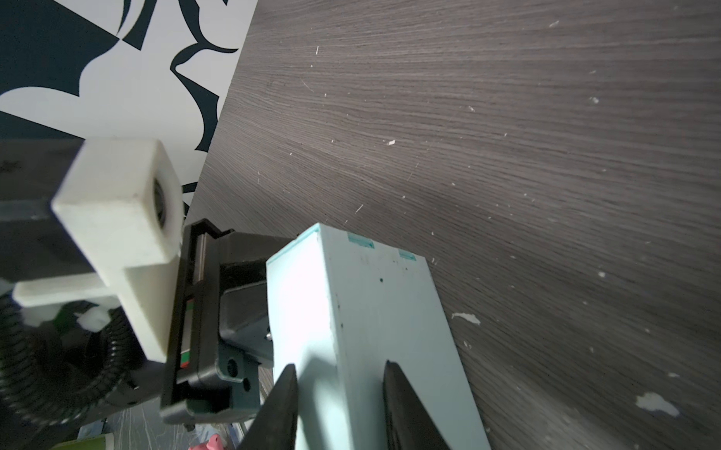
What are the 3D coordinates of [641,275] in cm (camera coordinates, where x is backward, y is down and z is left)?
(-12.1, 2.0, -12.2)

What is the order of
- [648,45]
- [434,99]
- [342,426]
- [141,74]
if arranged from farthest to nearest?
1. [141,74]
2. [434,99]
3. [648,45]
4. [342,426]

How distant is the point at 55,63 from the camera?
37.8 centimetres

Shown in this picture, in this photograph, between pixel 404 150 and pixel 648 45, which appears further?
pixel 404 150

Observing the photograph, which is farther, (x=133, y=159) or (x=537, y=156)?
(x=537, y=156)

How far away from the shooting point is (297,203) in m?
0.286

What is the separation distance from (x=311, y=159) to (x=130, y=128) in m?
0.428

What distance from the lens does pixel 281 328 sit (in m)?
0.104

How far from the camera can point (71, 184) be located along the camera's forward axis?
0.212 ft

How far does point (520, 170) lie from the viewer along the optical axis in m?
0.158

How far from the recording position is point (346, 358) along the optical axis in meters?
0.083

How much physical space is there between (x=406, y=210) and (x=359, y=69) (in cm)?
15.3

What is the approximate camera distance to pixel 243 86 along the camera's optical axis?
44.7 cm

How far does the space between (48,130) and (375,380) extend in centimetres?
63.6

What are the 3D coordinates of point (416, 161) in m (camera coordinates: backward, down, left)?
(-0.202, -0.045, -0.042)

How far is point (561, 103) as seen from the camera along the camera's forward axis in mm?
151

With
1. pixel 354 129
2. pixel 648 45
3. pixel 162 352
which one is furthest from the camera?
pixel 354 129

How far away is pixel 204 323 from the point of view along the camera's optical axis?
12.0 cm

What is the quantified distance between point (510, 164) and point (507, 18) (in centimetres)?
9.6

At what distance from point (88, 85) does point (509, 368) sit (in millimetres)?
661

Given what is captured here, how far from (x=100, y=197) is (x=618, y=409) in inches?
8.00

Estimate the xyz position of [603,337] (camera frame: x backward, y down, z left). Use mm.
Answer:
(-125, 48, -110)

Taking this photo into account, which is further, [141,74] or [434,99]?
[141,74]
